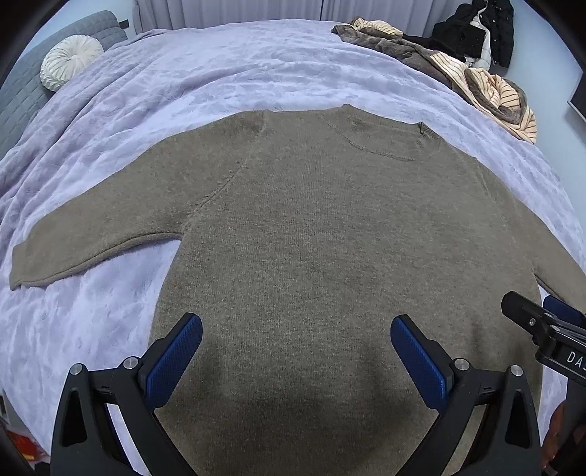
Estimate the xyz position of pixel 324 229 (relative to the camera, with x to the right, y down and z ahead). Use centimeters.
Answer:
(2.5, -1.8, 19.1)

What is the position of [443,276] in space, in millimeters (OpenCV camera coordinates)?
(133, 24, 172)

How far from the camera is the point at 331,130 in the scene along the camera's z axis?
0.253 m

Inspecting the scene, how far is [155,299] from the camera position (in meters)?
0.161

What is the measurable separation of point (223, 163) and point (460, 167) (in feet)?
1.030

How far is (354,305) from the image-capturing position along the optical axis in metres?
0.160

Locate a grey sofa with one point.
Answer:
(22, 95)

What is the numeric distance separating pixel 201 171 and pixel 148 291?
13.5 cm

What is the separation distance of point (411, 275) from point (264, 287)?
121 mm

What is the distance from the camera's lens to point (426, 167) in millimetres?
238

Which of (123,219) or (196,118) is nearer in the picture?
(123,219)

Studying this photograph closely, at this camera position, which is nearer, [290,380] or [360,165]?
[290,380]

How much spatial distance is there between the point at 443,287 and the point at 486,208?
16.3 cm

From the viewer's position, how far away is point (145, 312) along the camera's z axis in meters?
0.154

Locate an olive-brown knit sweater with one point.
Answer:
[311,238]

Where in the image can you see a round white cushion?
[69,60]

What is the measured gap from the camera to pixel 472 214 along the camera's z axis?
0.210 m

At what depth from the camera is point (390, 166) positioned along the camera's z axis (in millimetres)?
234

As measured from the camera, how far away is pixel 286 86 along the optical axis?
30.4cm

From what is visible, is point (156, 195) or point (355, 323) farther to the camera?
point (156, 195)

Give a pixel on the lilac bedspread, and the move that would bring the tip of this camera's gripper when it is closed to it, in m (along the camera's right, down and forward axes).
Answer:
[238,66], offset (-0.113, -0.405, 0.202)
